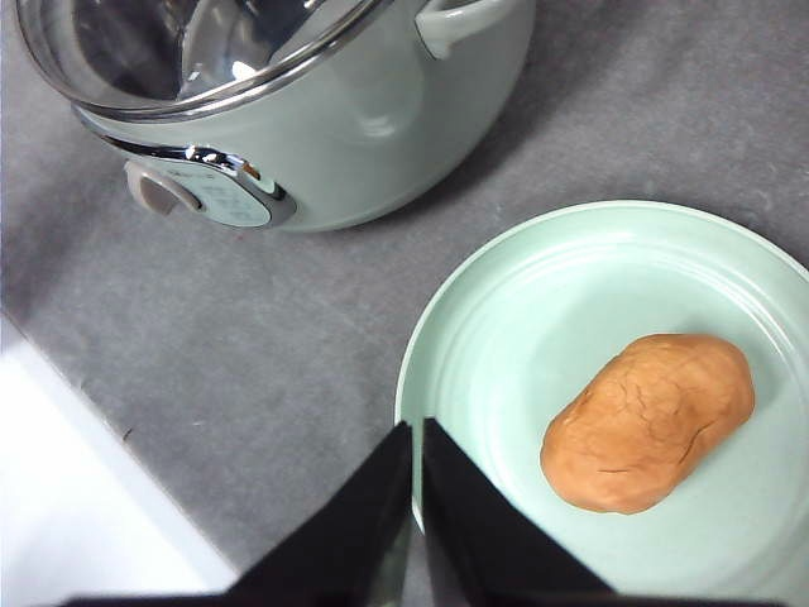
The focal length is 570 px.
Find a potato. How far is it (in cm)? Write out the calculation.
Position in the image: (673, 395)
Opposite edges: (564, 499), (728, 342)
Size in pixels = √((728 − 564)² + (499 − 342)²) = 227 px
Actual size ≈ 8.8 cm
Distance = focal length × actual size ÷ size in pixels = 570 × 8.8 ÷ 227 = 22.1 cm
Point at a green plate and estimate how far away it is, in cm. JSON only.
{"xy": [521, 328], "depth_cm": 29.4}
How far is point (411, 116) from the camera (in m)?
0.258
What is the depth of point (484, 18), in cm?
21.5
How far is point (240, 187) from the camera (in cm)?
26.5
